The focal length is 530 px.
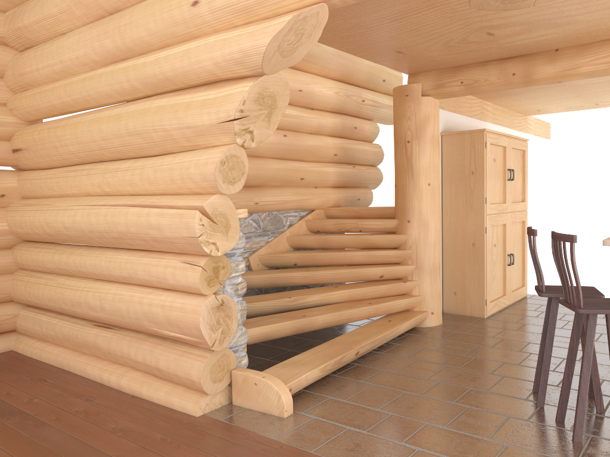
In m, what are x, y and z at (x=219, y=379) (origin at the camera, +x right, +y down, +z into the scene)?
(-0.64, 1.14, 3.99)

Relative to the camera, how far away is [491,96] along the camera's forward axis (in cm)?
789

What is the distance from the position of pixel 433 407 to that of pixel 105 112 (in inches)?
144

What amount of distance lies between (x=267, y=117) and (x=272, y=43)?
0.64m

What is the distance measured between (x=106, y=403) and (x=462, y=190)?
16.0ft

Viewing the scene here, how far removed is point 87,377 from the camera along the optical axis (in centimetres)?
477

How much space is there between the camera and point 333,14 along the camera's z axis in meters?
4.20

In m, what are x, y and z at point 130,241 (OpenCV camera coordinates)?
(-1.43, 0.11, 4.33)

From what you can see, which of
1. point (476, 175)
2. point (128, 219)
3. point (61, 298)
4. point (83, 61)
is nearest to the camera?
point (128, 219)

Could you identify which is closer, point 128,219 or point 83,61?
point 128,219

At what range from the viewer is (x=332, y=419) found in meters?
3.76

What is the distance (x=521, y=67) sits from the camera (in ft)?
18.1

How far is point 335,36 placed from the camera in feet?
15.7

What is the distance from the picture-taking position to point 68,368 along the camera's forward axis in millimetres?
4980

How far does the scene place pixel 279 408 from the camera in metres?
3.83

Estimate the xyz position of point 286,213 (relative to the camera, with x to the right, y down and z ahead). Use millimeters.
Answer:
(-235, -183, 6626)

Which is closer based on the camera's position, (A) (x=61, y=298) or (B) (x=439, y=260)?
(A) (x=61, y=298)

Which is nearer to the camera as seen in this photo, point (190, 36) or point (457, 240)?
point (190, 36)

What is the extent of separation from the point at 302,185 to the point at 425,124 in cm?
167

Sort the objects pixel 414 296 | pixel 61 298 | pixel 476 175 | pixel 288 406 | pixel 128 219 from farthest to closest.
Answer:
1. pixel 476 175
2. pixel 414 296
3. pixel 61 298
4. pixel 128 219
5. pixel 288 406

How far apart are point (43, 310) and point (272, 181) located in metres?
2.86

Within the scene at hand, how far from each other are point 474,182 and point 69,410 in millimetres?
5190

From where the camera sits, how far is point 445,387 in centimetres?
436
